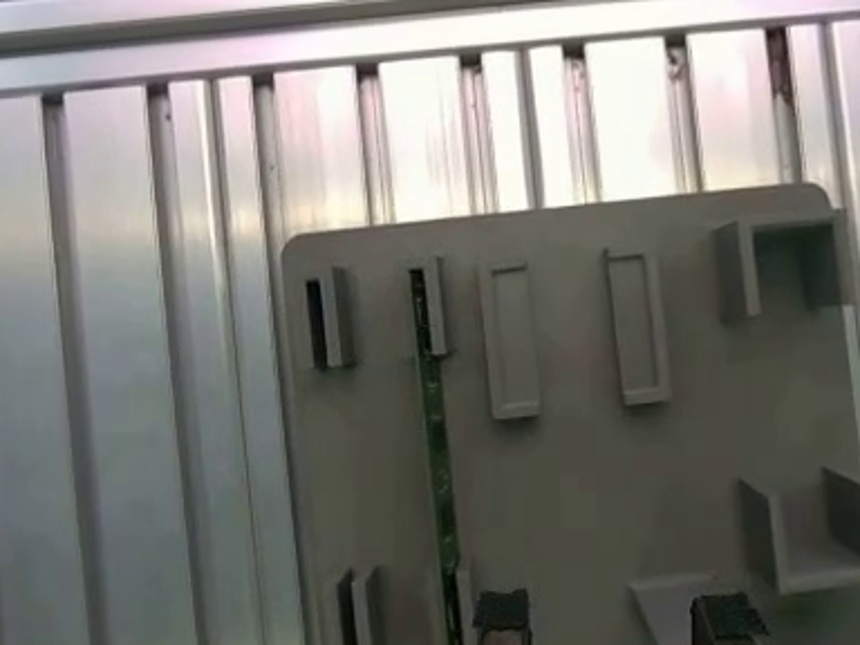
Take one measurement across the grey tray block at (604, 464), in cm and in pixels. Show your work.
Actual span ≈ 20.9 cm
Opposite edges: (297, 495), (854, 440)
Span in the image = √((854 - 297)² + (495 - 440)²) = 560 px
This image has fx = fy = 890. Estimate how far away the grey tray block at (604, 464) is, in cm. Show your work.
Distance = focal length · actual span / span in the image = 890 · 20.9 / 560 = 33.2 cm
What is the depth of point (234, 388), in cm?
33.4
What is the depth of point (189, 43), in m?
0.336
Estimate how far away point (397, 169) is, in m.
0.339
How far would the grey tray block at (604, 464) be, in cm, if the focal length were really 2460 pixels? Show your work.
Distance = focal length · actual span / span in the image = 2460 · 20.9 / 560 = 91.8 cm
